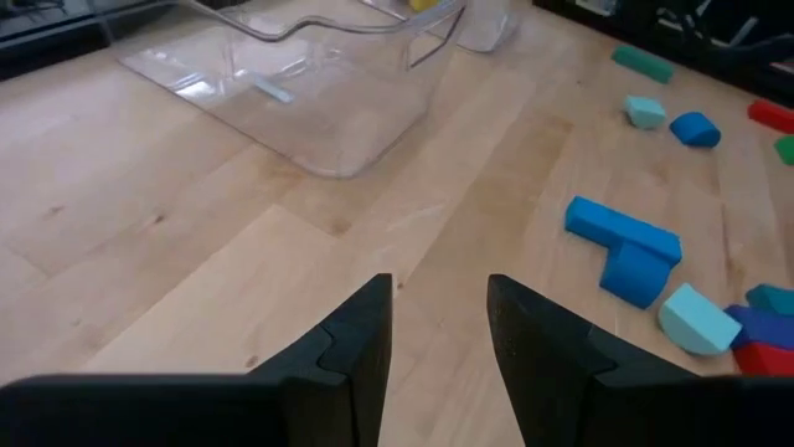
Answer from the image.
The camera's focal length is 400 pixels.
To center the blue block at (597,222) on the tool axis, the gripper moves 0.122 metres to the right and 0.033 metres down.
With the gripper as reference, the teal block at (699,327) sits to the right.
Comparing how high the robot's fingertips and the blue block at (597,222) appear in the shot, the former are lower.
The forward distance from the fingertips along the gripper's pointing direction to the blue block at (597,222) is 0.159 metres.
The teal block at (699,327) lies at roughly 0.223 metres from the camera.
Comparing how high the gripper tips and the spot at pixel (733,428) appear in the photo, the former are higher.
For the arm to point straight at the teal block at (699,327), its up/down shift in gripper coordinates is 0.073 metres down.
